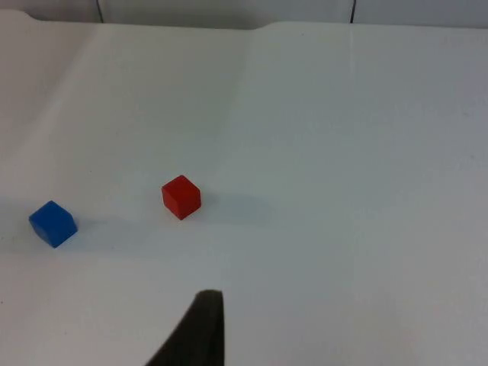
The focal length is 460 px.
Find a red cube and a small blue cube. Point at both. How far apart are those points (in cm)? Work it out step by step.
Red cube: at (180, 197), depth ≈ 47.4 cm
Small blue cube: at (52, 224), depth ≈ 45.7 cm
Difference across the image ≈ 12.5 cm
Depth difference = 47.4 − 45.7 = 1.7 cm
Straight-line distance = √(difference across the image² + depth difference²) = √(12.5² + 1.7²) = 12.6 cm
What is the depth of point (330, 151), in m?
0.556
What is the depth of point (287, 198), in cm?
51.0
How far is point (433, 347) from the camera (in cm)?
39.9
